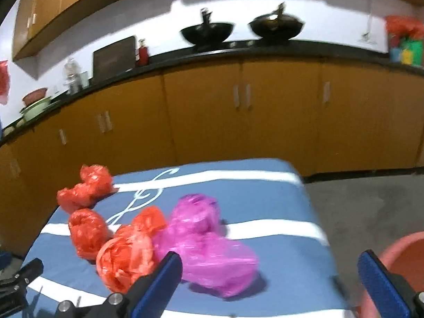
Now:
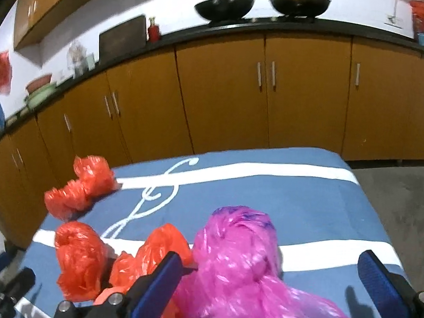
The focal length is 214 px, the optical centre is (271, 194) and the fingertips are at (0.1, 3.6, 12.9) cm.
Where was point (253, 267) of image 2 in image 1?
[199, 224]
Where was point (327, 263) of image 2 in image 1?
[258, 234]
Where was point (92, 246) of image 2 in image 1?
[99, 224]
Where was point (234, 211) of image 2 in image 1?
[192, 196]
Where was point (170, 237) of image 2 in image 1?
[154, 212]
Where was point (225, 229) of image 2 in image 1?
[186, 206]
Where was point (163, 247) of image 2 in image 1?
[149, 218]
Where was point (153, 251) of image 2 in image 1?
[141, 220]
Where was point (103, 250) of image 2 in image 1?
[106, 228]
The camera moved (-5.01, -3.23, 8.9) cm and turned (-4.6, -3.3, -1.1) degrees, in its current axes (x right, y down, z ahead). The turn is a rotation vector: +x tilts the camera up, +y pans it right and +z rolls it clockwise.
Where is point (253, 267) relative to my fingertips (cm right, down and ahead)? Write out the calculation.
Same point in image 1: (199, 224)
Lens distortion: small
Without the rotation = (199, 224) rotated by (4.6, 3.3, 1.1) degrees = (213, 205)
Shift in y = 205 − 267 = -62 px
Pixels from centre = 205 − 194 = 11 px
Depth = (focal length × move down − pixels from centre × move ahead) / shift = (214 × (-3.23) − 11 × 8.9) / (-62) = (-691.22 − 97.9) / (-62) = -789.12 / (-62) = 12.7 cm
Right of the camera ≈ -1.1 cm
Down from the camera ≈ 4.5 cm
Offset = (right, down, depth) − fingertips = (-1.1, 4.5, 12.7) − (0.1, 3.6, 12.9) = (-1.2, 0.9, -0.2) cm
Would the fingertips close on that exact spot? yes
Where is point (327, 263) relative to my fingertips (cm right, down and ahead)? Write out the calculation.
Same point in image 1: (258, 234)
Lens distortion: small
Without the rotation = (258, 234) rotated by (4.6, 3.3, 1.1) degrees = (270, 216)
Shift in x = 270 − 327 = -57 px
Pixels from centre = 270 − 271 = -1 px
Depth = (focal length × move right − pixels from centre × move ahead) / shift = (214 × (-5.01) − (-1) × 8.9) / (-57) = (-1072.14 − (-8.9)) / (-57) = -1063.24 / (-57) = 18.7 cm
Right of the camera ≈ 5.2 cm
Down from the camera ≈ 6.4 cm
Offset = (right, down, depth) − fingertips = (5.2, 6.4, 18.7) − (0.1, 3.6, 12.9) = (5.1, 2.8, 5.8) cm
Would the fingertips close on that exact spot? no
